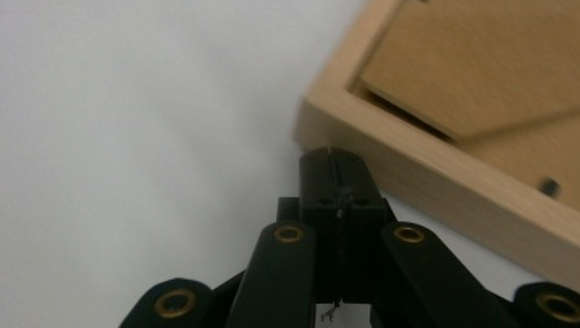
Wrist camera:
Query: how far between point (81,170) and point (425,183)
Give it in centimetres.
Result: 14.4 cm
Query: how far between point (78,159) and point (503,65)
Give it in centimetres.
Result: 19.0 cm
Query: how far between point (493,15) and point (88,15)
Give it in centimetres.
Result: 20.3 cm
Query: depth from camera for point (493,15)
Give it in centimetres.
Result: 16.2 cm
